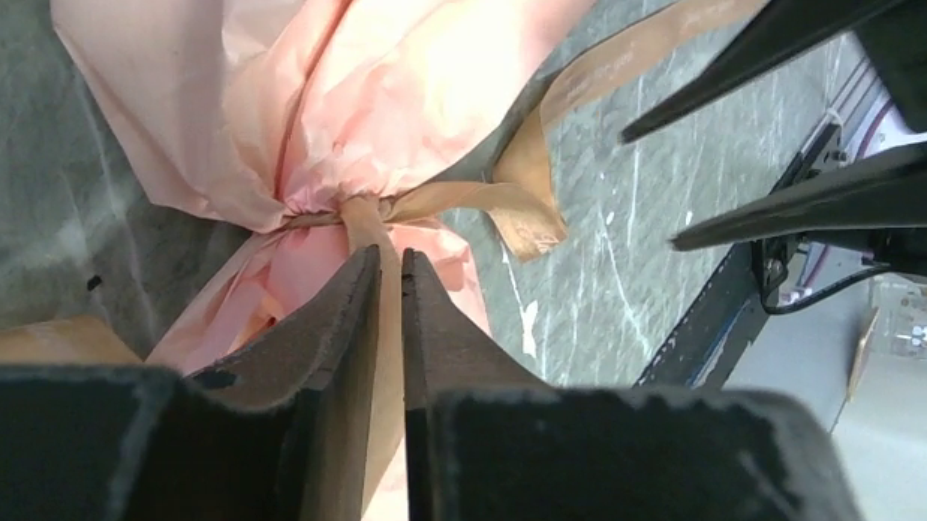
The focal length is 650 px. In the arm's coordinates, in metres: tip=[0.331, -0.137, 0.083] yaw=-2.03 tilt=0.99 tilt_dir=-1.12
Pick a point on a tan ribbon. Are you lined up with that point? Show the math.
Tan ribbon: at (518, 198)
Going straight down, the gripper lands at: (308, 235)
Error right in the picture ≈ 0.118 m
Error up in the picture ≈ -0.009 m (measured in the arm's xy plane; from this camera angle, the point appears above the landing spot)
Picture right, in the arm's axes = (cos(yaw), sin(yaw)) = (cos(-2.03), sin(-2.03)) = (-0.443, -0.896)
Picture up, in the arm's axes = (-sin(yaw), cos(yaw)) = (0.896, -0.443)
Move = error right × picture right + error up × picture up = 0.118 × (-0.443, -0.896) + (-0.009) × (0.896, -0.443) = (-0.060, -0.102) m
New position = tip + move = (0.331, -0.137) + (-0.060, -0.102) = (0.271, -0.239) m
Distance to move = √((-0.060)² + (-0.102)²) = 0.118 m
Lined up (within 0.02 m)? 0.118 ≥ 0.02, so no
